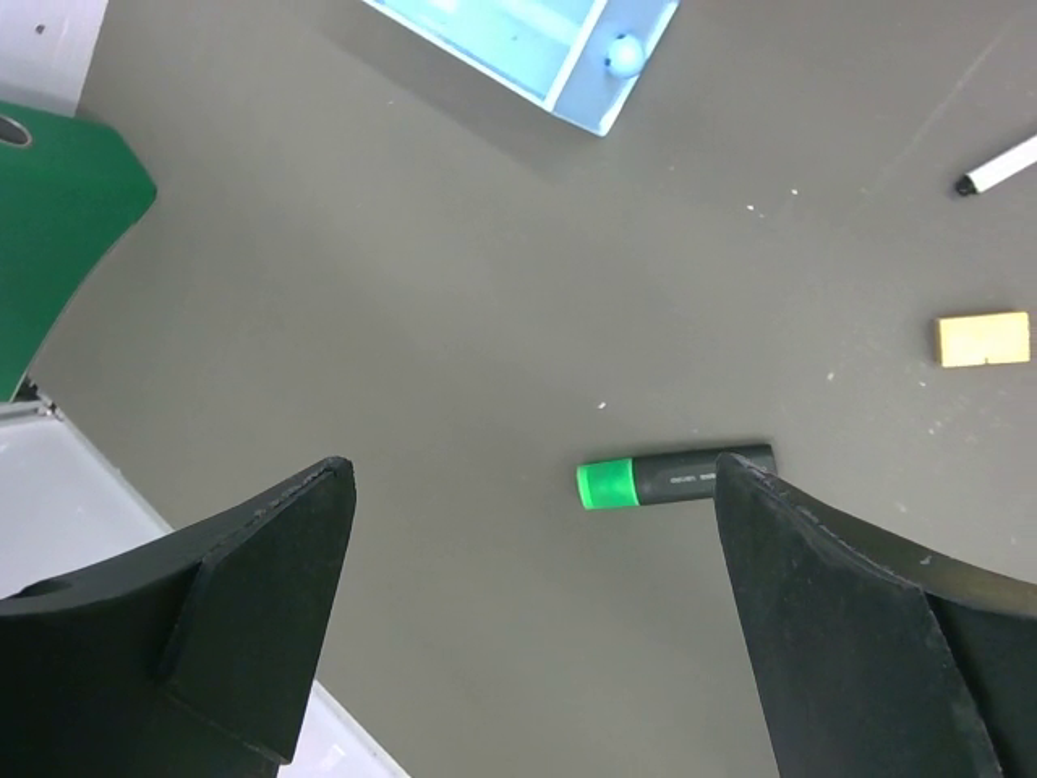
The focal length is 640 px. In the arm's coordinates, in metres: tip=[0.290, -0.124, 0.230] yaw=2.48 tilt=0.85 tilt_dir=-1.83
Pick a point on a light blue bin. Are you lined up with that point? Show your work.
Light blue bin: pixel (571, 55)
Going straight down, the gripper lands at: (697, 386)
Error right in the picture ≈ -0.039 m
Error up in the picture ≈ 0.146 m
Picture right, in the arm's axes = (cos(yaw), sin(yaw)) = (cos(2.48), sin(2.48)) = (-0.789, 0.614)
Picture up, in the arm's axes = (-sin(yaw), cos(yaw)) = (-0.614, -0.789)
Move = error right * picture right + error up * picture up = -0.039 * (-0.789, 0.614) + 0.146 * (-0.614, -0.789) = (-0.059, -0.139) m
Target = tip + move = (0.290, -0.124) + (-0.059, -0.139) = (0.231, -0.263) m
Distance to move = sqrt((-0.059)^2 + (-0.139)^2) = 0.151 m
Lined up (within 0.02 m)? 0.151 >= 0.02, so no
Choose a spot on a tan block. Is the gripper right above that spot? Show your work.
Tan block: pixel (995, 339)
Going straight down, the gripper lands at: (697, 386)
Error right in the picture ≈ 0.131 m
Error up in the picture ≈ 0.026 m
Picture right, in the arm's axes = (cos(yaw), sin(yaw)) = (cos(2.48), sin(2.48)) = (-0.789, 0.614)
Picture up, in the arm's axes = (-sin(yaw), cos(yaw)) = (-0.614, -0.789)
Move = error right * picture right + error up * picture up = 0.131 * (-0.789, 0.614) + 0.026 * (-0.614, -0.789) = (-0.119, 0.060) m
Target = tip + move = (0.290, -0.124) + (-0.119, 0.060) = (0.171, -0.064) m
Distance to move = sqrt((-0.119)^2 + 0.060^2) = 0.133 m
Lined up (within 0.02 m)? 0.133 >= 0.02, so no
